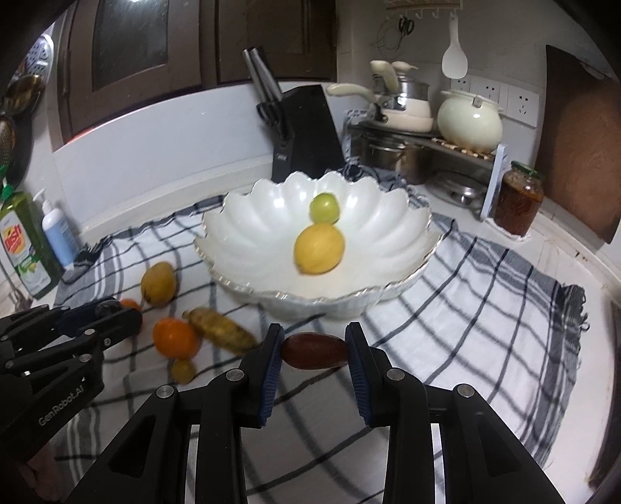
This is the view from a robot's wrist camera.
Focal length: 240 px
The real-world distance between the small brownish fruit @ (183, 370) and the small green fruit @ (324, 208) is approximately 278 mm.
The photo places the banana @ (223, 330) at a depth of 201 mm.
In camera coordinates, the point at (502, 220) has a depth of 380 mm.
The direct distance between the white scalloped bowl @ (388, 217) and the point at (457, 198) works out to 288 mm.
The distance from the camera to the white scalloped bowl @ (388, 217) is 336 mm.
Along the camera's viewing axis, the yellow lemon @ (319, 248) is 251 mm out.
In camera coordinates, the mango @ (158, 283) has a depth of 237 mm.
